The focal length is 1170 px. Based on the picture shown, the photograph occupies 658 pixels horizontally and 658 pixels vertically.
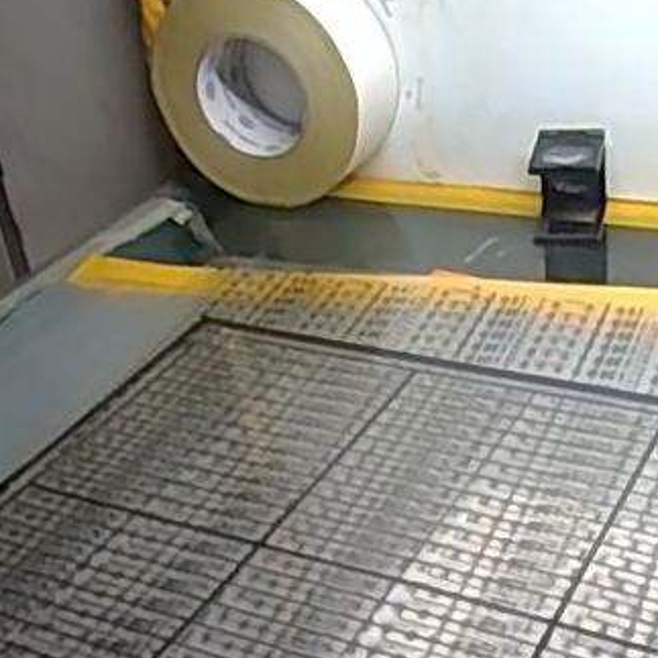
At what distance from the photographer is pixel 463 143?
73.5 cm

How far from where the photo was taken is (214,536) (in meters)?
0.472

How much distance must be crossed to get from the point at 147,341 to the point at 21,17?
0.454 metres

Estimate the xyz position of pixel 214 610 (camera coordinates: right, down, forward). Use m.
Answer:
(-0.042, 0.103, 0.429)

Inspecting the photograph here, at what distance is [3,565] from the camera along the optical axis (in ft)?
1.557

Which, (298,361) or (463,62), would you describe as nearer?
(298,361)

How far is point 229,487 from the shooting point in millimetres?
500

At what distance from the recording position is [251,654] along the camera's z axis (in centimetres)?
40.6

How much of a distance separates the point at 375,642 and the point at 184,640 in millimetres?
69

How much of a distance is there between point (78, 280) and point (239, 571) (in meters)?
0.303

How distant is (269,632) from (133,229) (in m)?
0.414

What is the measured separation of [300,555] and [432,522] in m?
0.053

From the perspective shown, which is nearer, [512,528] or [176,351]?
[512,528]

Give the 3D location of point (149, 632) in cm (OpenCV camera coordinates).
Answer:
(-6.4, 10.9, 42.4)

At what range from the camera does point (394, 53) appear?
73.1 cm

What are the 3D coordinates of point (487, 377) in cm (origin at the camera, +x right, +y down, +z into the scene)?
(7.5, 2.3, 54.5)

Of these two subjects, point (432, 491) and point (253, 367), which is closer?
point (432, 491)

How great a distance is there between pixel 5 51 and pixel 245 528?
641 millimetres

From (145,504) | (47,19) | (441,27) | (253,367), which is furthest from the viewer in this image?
(47,19)

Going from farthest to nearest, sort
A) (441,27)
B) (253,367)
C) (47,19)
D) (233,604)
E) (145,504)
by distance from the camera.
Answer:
(47,19) → (441,27) → (253,367) → (145,504) → (233,604)

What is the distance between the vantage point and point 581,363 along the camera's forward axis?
0.545m

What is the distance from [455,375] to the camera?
0.552 metres

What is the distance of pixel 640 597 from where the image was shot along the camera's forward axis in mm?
401
